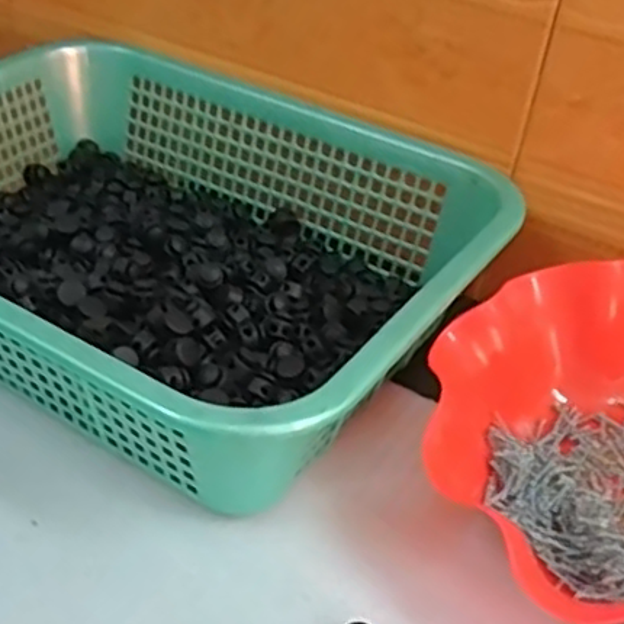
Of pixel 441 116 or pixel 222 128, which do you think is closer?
pixel 441 116

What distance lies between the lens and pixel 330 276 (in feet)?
1.931

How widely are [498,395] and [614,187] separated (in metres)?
0.151

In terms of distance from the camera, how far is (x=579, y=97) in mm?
527

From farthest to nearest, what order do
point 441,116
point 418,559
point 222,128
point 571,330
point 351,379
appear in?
point 222,128
point 441,116
point 571,330
point 418,559
point 351,379

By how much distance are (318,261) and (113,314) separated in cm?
16.6

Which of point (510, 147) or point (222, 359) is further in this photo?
point (510, 147)

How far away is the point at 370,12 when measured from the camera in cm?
56.8

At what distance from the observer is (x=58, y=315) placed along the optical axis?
0.494 metres

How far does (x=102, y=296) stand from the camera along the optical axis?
50.3cm

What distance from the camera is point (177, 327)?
0.472 m

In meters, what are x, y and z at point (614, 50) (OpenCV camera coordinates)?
(0.168, -0.145, 0.503)

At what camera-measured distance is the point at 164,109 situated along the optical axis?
0.681 metres

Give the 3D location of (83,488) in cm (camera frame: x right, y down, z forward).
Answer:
(-12.3, 9.5, 45.2)

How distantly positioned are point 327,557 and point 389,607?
0.040 m

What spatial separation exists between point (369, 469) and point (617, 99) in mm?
256

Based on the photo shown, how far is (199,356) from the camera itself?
47.8cm

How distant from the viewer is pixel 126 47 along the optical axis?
663mm

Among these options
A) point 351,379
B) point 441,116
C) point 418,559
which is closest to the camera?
point 351,379

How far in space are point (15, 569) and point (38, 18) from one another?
486 millimetres

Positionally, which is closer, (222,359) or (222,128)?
(222,359)

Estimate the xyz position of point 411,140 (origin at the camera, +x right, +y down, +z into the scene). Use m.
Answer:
(0.065, -0.113, 0.584)

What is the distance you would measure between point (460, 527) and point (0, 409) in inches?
10.38
